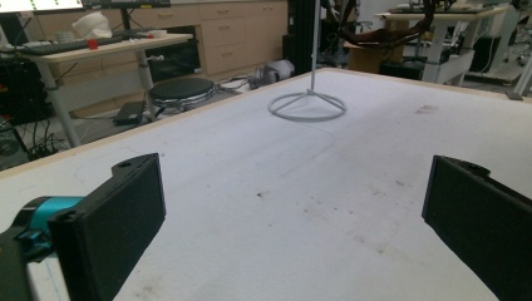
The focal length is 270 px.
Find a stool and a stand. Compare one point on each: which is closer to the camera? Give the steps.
Stool: pixel (180, 92), depth ≈ 127.1 cm
Stand: pixel (328, 98), depth ≈ 52.0 cm
Comparison: 52.0 < 127.1
Closer: stand
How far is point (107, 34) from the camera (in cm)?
157.6
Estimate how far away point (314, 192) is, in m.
0.278
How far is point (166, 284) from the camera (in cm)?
19.4
